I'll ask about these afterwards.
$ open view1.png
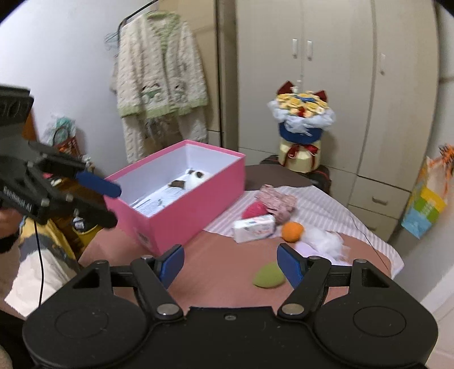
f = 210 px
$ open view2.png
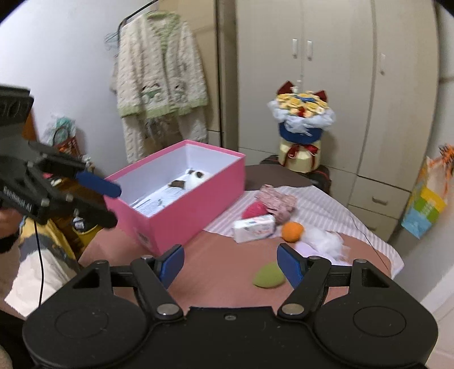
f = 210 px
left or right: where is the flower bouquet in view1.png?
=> right
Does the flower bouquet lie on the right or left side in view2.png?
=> right
